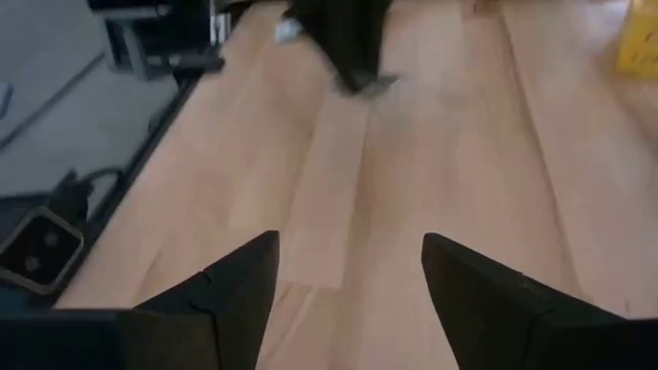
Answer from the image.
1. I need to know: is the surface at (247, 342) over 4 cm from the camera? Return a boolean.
true
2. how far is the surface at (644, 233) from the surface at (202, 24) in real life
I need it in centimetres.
approx 52.9 cm
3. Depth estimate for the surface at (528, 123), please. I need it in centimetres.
Looks like 27.4 cm.
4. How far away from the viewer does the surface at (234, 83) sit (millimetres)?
It's 364 mm away.
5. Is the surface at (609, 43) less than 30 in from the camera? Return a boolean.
true
